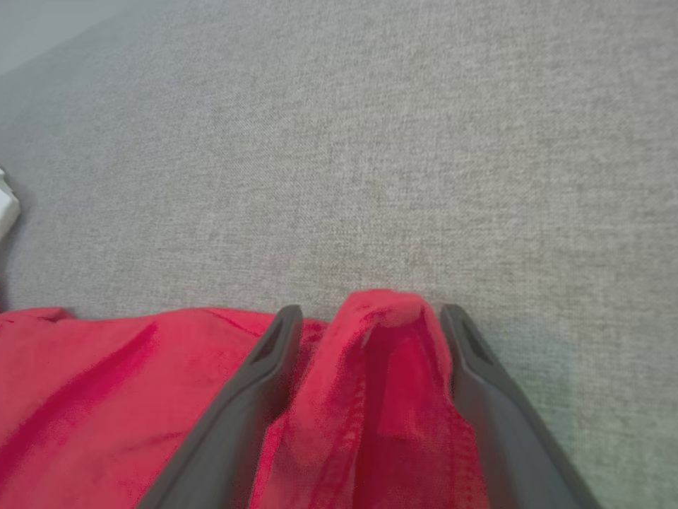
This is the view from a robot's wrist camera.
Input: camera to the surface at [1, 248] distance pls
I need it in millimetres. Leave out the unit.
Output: 217
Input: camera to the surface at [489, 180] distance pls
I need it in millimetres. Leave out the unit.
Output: 105
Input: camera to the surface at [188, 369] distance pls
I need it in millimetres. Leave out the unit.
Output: 123
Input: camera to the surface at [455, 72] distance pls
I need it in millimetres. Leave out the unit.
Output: 123
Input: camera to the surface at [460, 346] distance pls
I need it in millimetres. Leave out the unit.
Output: 80
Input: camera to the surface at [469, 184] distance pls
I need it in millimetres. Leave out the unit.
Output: 107
